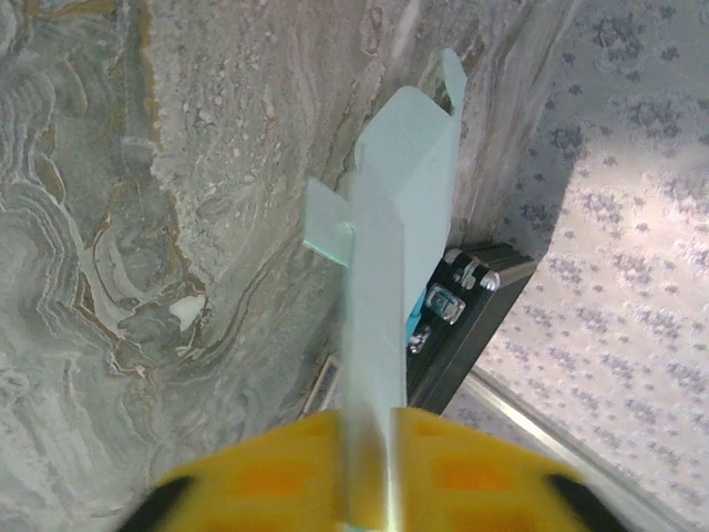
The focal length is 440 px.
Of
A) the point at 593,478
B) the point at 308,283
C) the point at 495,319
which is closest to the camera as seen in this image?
the point at 308,283

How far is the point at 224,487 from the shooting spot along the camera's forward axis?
2.45 inches

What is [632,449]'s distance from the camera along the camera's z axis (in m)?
0.724

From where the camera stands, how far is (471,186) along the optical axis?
419mm

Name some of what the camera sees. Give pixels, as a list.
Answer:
- box (399, 177)

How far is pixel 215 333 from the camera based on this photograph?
0.240 metres

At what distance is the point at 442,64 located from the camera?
263mm

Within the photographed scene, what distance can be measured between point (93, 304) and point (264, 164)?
0.091 m

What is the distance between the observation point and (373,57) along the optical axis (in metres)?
0.213

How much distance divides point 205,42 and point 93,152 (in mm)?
52

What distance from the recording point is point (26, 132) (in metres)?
0.122

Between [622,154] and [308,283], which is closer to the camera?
[308,283]

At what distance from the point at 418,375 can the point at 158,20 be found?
16.55 inches

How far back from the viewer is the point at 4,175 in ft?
0.405

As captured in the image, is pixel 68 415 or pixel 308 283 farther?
pixel 308 283

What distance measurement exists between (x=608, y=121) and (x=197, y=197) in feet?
1.441

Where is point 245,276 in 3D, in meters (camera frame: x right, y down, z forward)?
(-0.061, 0.005, 0.232)

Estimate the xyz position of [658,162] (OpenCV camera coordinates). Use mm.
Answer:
(304, -106, 438)
